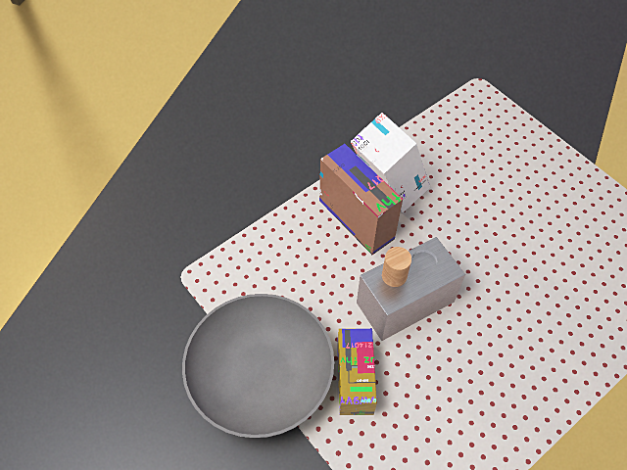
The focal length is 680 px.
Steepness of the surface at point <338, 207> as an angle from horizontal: 90 degrees
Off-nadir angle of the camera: 32 degrees
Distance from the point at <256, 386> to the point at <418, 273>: 21.4 cm
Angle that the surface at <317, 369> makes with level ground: 43 degrees
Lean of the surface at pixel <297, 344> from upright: 59 degrees
